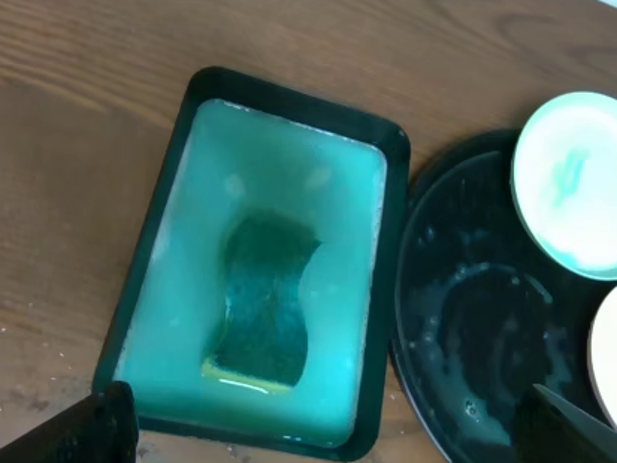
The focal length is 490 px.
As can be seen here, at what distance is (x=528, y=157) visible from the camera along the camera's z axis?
0.459m

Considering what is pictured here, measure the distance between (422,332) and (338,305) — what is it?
74mm

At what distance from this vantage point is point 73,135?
1.246ft

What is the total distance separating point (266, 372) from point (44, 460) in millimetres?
293

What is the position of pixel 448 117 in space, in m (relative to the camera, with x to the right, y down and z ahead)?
(0.140, -0.113, 0.478)

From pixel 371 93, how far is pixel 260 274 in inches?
8.31

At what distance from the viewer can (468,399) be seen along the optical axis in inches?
15.13

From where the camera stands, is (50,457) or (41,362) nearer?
(50,457)

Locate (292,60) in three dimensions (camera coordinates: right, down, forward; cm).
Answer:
(-1.5, -15.9, 45.3)

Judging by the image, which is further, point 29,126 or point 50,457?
point 29,126

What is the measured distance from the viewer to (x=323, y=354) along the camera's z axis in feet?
1.197

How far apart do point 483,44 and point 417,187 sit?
0.693ft

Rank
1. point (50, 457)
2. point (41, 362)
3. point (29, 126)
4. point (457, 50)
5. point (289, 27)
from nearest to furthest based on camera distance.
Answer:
point (50, 457) → point (41, 362) → point (29, 126) → point (289, 27) → point (457, 50)

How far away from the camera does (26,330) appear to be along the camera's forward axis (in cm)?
32.9

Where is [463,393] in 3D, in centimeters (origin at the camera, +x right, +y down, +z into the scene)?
(12.6, 13.1, 38.5)

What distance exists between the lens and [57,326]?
0.334 m

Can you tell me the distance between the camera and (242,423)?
0.336 metres

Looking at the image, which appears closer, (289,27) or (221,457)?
(221,457)

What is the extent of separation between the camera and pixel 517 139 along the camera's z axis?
477 millimetres

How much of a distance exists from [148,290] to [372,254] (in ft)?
0.579

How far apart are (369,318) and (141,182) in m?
0.207

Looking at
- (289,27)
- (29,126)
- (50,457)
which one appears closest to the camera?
(50,457)

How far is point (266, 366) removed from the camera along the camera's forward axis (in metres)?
0.352
